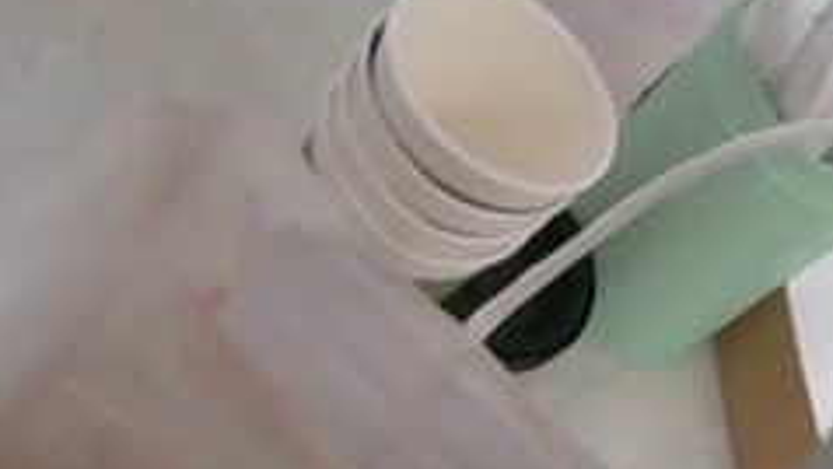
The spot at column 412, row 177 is 13.7 cm above the work surface.
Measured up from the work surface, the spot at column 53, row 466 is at 12.0 cm.
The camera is 44.8 cm above the work surface.
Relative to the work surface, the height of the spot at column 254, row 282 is 23.0 cm.
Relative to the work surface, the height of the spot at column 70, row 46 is 0.0 cm.
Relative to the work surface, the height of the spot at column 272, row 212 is 24.7 cm.
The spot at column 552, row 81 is 14.8 cm above the work surface.
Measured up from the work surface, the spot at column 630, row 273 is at 4.8 cm.
